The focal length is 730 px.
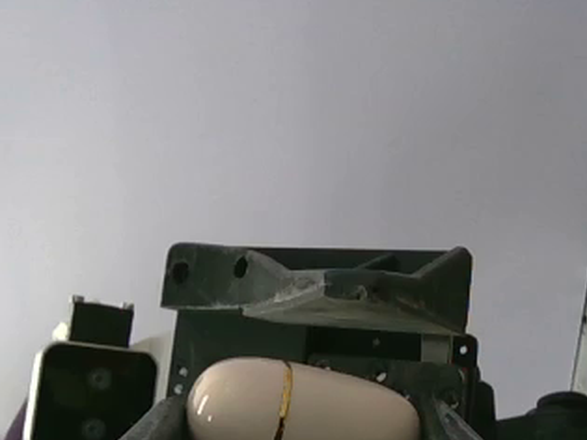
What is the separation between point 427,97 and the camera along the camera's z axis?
660 mm

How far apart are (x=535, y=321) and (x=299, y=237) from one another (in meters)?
0.252

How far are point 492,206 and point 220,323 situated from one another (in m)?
0.499

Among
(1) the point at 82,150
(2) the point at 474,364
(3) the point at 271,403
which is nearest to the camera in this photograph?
(3) the point at 271,403

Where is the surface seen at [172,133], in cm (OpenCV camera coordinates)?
(-10.9, -7.7, 68.6)

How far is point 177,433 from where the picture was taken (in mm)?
124

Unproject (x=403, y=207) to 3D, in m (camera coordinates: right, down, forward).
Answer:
(0.104, -0.010, 0.692)

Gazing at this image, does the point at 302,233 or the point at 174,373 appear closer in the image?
the point at 174,373

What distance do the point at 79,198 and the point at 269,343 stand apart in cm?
52.3

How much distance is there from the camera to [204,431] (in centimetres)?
13.0

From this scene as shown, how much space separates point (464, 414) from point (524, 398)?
58.7 cm

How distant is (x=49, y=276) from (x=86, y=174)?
0.116m

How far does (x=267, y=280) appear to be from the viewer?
7.75 inches

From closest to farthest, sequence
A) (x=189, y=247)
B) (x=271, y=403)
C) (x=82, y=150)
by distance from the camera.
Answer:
(x=271, y=403) → (x=189, y=247) → (x=82, y=150)

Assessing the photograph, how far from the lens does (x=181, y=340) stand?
0.242 m

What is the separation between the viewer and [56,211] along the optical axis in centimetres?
71.5

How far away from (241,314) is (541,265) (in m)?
0.534

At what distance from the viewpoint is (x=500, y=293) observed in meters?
0.711

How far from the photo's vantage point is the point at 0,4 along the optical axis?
663mm

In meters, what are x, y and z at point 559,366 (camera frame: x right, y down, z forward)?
(0.276, 0.151, 0.731)

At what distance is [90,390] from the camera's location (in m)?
0.257

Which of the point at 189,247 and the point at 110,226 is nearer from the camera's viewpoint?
the point at 189,247
